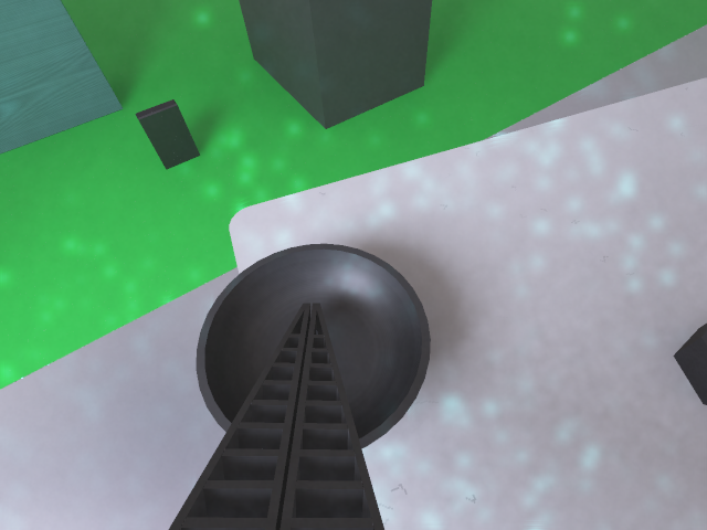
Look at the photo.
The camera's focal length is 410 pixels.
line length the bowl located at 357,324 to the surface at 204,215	1.22 meters
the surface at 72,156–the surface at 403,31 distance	1.27 meters
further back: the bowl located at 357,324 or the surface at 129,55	the surface at 129,55
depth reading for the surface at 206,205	1.30 meters
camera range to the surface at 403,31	1.39 meters
